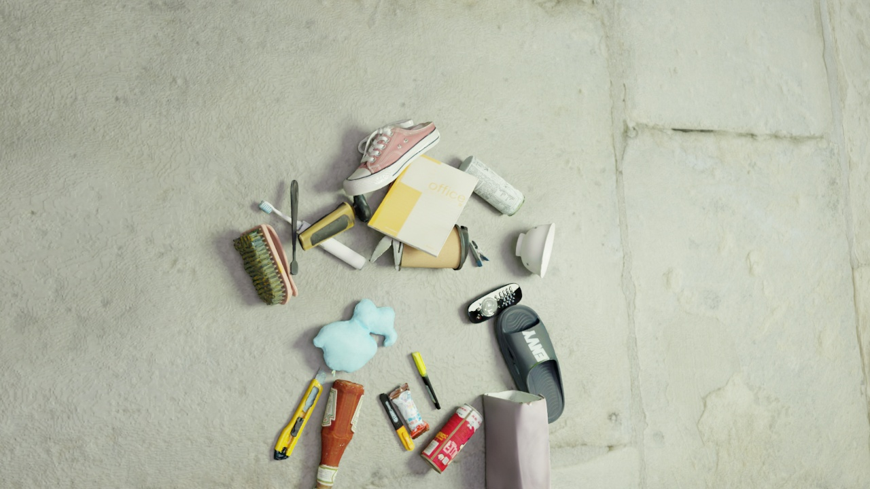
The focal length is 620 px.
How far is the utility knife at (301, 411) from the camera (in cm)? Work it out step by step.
Opposite edges: (322, 370), (277, 460)
True size across the line of sight ≈ 18.0 cm
Size in pixels = √((322 - 277)² + (460 - 370)²) = 101 px
Distance = focal length · true size / size in pixels = 620 · 18.0 / 101 = 110.5 cm
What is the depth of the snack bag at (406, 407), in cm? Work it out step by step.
Opposite edges: (396, 387), (422, 434)
True size across the line of sight ≈ 10.3 cm
Size in pixels = √((422 - 396)² + (434 - 387)²) = 54 px
Distance = focal length · true size / size in pixels = 620 · 10.3 / 54 = 118.3 cm
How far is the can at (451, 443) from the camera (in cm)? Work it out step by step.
Opposite edges: (475, 409), (429, 465)
True size across the line of sight ≈ 14.0 cm
Size in pixels = √((475 - 429)² + (465 - 409)²) = 72 px
Distance = focal length · true size / size in pixels = 620 · 14.0 / 72 = 120.6 cm
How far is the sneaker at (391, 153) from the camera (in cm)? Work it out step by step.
Opposite edges: (347, 195), (433, 122)
True size across the line of sight ≈ 21.4 cm
Size in pixels = √((433 - 347)² + (195 - 122)²) = 113 px
Distance = focal length · true size / size in pixels = 620 · 21.4 / 113 = 117.4 cm
